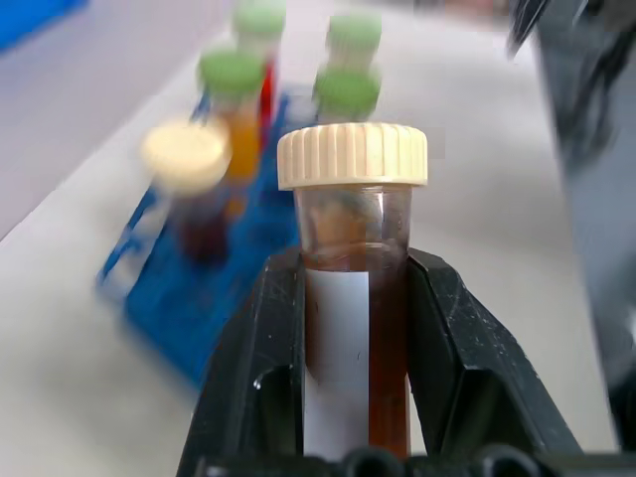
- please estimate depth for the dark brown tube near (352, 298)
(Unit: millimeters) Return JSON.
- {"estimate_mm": 79}
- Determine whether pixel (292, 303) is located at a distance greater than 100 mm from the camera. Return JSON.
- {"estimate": false}
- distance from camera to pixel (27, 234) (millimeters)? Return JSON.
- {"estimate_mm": 253}
